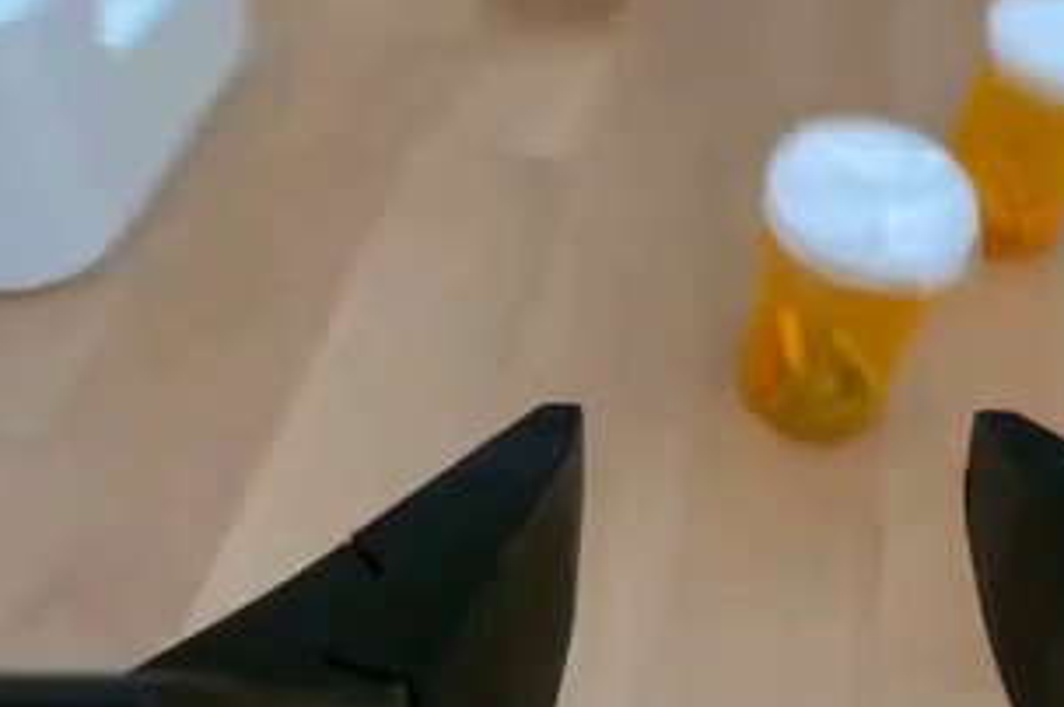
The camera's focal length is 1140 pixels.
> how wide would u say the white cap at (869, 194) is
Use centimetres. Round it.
About 4 centimetres, judging by the image.
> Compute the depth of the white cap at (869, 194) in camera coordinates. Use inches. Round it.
About 9 inches.
